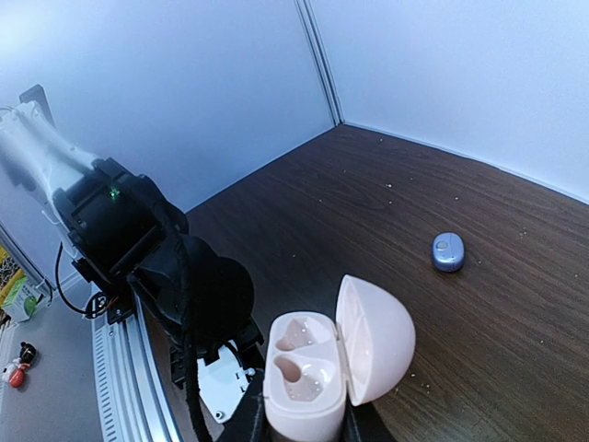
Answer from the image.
### how far between the spot at <53, 367> and the case at pixel <317, 368>
Measure in cm. Digits only.
68.1

### What depth does the camera see the case at pixel <317, 368> at? Measure in cm. Digits only.
7.4

### So how far away from us is the spot at <249, 72> in this picture? Measure in cm. Digits only.
77.3

### In this picture, how far from the camera is the spot at <172, 420>? Measure in cm. Digits only.
32.9

### For this image, determine the depth of the spot at <46, 255>. Measure in cm. Digits only.
64.0

### What's the distance to the spot at <185, 127> from the camera position? Measure in cm. Digits only.
74.1

